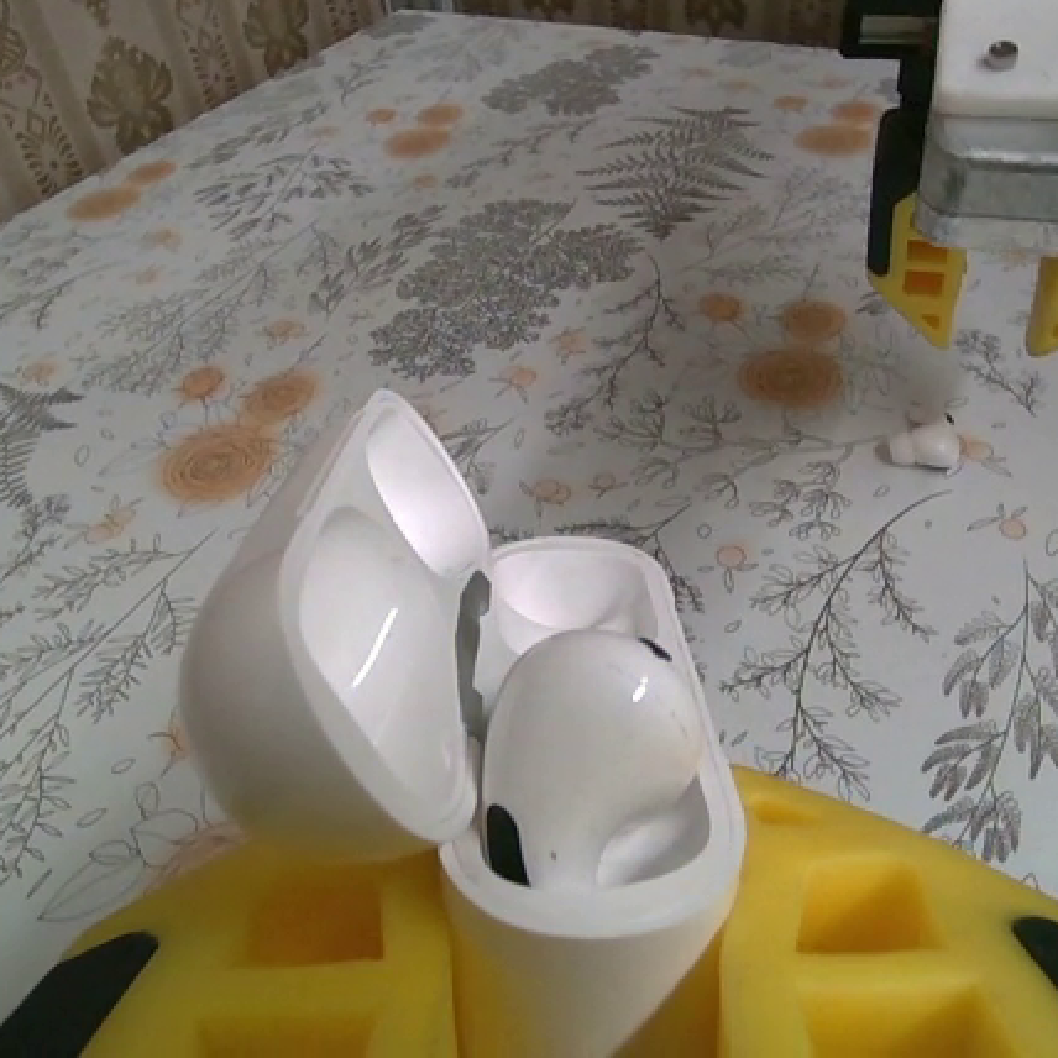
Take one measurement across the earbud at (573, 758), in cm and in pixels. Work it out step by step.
Physical span ≈ 1.5 cm
Edges: (485, 758), (700, 758)
Apparent span = 700 − 485 = 215 px
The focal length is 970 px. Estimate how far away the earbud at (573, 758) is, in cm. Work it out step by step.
Depth = focal length × physical span ÷ apparent span = 970 × 1.5 ÷ 215 = 6.8 cm
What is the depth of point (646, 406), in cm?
36.5
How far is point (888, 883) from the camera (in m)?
0.07
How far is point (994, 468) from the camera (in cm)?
32.4
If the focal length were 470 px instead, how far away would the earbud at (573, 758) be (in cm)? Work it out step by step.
Depth = focal length × physical span ÷ apparent span = 470 × 1.5 ÷ 215 = 3.3 cm
